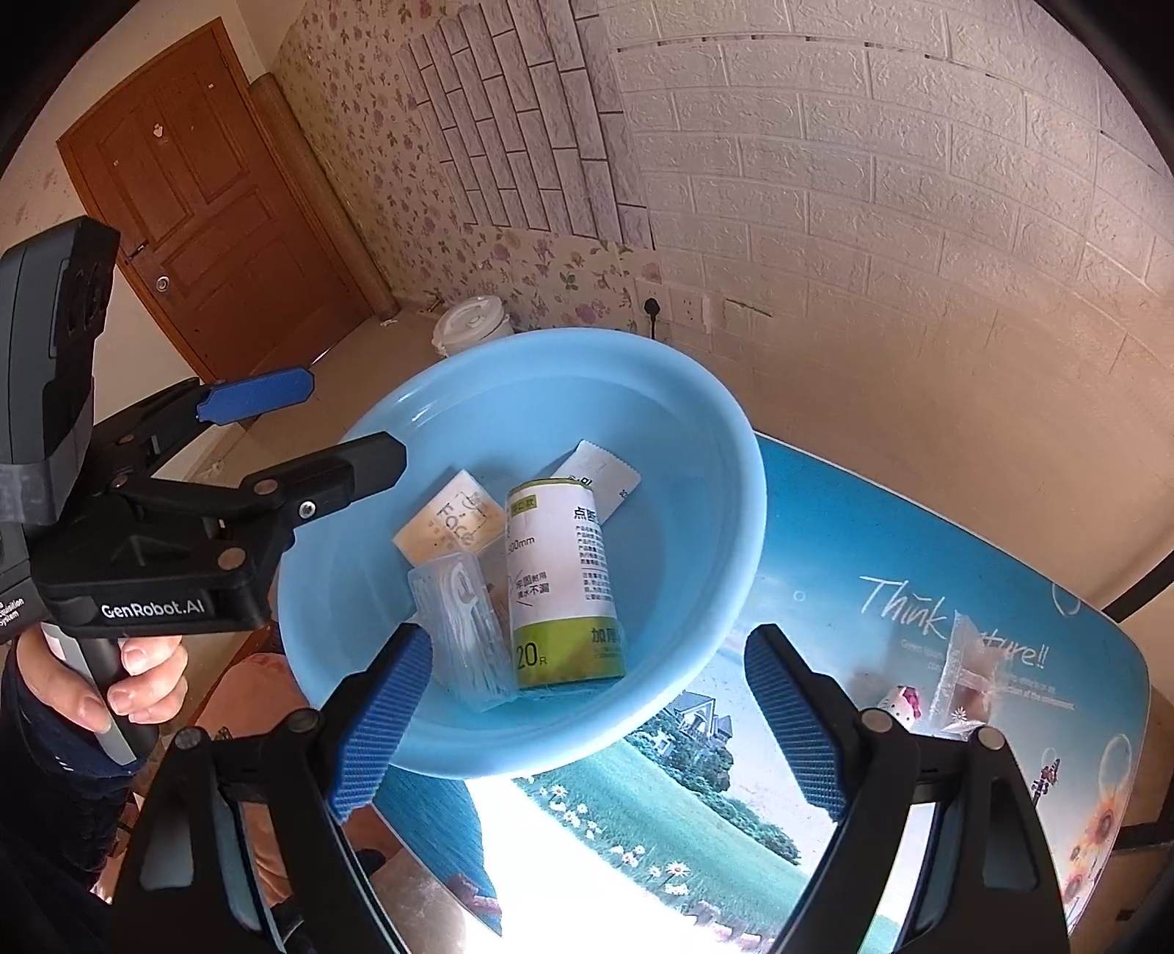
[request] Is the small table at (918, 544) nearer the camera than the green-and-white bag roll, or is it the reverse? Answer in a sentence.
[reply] Looking at the small table and the green-and-white bag roll, the camera sits closer to the green-and-white bag roll.
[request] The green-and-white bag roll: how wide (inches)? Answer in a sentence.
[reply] From the image, the width of the green-and-white bag roll is estimated at 1.7 inches.
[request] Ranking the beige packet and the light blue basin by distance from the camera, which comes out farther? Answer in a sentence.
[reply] Of the beige packet and the light blue basin, the one with the larger depth is the beige packet.
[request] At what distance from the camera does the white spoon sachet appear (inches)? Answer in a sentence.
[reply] The camera's distance to the white spoon sachet comes out to 11.9 inches.
